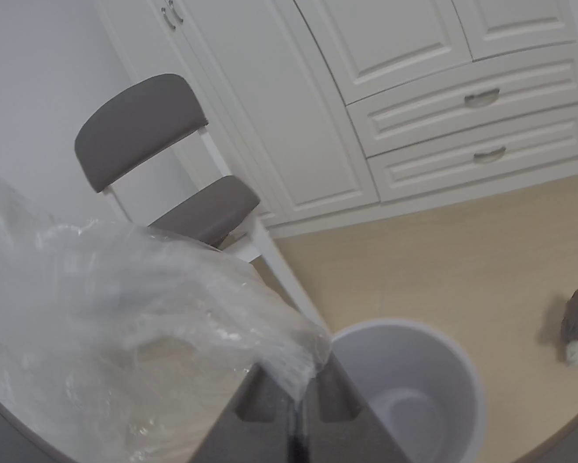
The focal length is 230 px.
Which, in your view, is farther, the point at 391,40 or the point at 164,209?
the point at 164,209

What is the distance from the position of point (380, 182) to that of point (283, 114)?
40.7 centimetres

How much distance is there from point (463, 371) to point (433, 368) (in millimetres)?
74

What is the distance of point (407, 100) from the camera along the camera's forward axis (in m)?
0.543

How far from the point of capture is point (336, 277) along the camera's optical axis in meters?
0.729

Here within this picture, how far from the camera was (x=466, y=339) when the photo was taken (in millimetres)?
376

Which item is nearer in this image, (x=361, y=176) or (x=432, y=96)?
(x=432, y=96)

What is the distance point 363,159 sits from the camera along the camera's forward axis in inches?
28.19

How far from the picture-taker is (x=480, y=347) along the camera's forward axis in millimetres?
346

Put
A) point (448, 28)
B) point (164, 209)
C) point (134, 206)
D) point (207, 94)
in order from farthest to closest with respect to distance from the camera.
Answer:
point (164, 209) → point (134, 206) → point (207, 94) → point (448, 28)

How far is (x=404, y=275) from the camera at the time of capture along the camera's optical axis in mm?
596

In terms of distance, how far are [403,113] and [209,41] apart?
2.264 feet

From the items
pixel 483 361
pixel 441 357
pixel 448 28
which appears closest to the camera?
pixel 441 357

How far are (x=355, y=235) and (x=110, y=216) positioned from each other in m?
1.088

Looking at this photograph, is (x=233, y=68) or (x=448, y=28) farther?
(x=233, y=68)

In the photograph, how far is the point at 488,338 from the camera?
347mm

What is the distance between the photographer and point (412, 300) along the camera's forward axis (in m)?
0.523

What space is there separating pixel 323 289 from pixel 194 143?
2.603 feet

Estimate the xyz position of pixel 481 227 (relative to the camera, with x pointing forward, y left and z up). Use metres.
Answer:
(0.559, -0.582, 0.005)

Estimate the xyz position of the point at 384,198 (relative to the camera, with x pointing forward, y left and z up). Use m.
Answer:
(0.780, -0.345, 0.118)

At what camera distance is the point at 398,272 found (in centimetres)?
61.8

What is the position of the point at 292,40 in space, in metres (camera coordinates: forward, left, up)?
(0.542, -0.007, 0.563)

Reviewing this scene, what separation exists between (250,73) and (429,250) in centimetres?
80.3
